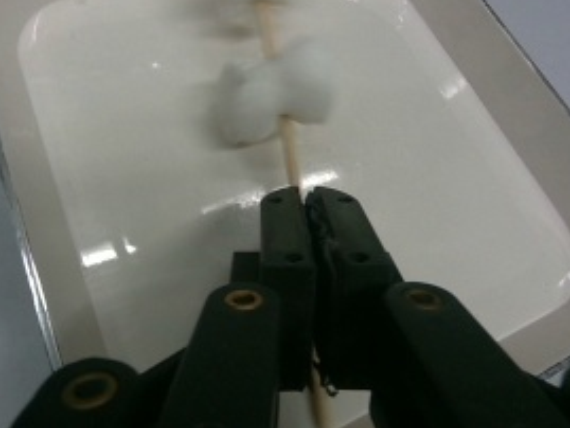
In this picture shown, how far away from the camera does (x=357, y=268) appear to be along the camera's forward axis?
0.239ft

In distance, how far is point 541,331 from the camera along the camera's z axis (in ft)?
0.39

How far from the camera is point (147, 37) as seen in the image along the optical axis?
133 mm

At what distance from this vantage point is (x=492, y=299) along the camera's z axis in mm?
125

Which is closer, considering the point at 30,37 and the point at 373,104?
the point at 30,37

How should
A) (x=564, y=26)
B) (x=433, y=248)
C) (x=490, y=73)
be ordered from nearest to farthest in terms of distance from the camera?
1. (x=433, y=248)
2. (x=490, y=73)
3. (x=564, y=26)

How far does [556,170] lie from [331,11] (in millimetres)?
88

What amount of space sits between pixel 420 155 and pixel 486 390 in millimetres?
98

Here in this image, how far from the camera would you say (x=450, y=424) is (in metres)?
0.05

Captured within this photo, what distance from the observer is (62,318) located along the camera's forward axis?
96mm

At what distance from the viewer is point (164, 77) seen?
12.8 centimetres

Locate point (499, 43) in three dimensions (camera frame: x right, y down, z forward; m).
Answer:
(0.068, -0.055, 0.149)

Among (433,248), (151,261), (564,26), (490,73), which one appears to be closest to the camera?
(151,261)

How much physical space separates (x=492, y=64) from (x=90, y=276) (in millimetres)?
137

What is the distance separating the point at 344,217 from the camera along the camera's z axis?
87 millimetres

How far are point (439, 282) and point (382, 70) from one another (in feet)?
0.24

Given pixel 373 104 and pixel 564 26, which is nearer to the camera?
pixel 373 104

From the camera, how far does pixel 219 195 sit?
4.60 inches

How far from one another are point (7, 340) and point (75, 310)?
0.01m

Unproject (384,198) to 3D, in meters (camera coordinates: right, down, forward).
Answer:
(0.028, -0.004, 0.130)

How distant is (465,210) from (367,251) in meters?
0.07

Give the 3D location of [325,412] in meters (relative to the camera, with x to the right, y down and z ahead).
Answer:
(0.008, 0.040, 0.094)

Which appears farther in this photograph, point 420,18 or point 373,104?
point 420,18
